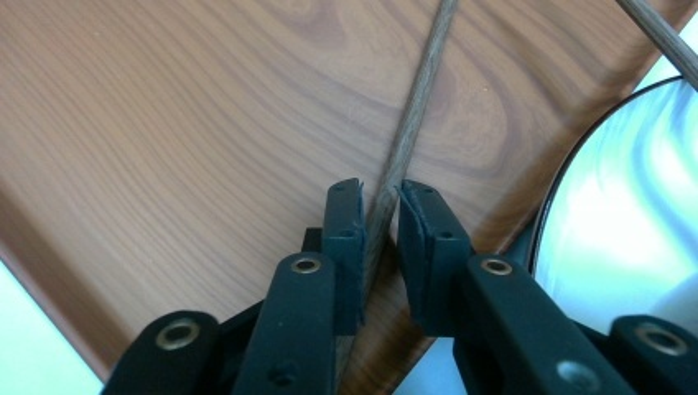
Q1. Give a pixel on a chopstick, and its distance along the optical axis in cm.
A1. (418,99), 13.1 cm

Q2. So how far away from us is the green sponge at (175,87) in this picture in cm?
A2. Not in view.

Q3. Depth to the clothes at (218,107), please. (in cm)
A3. Clothes not visible.

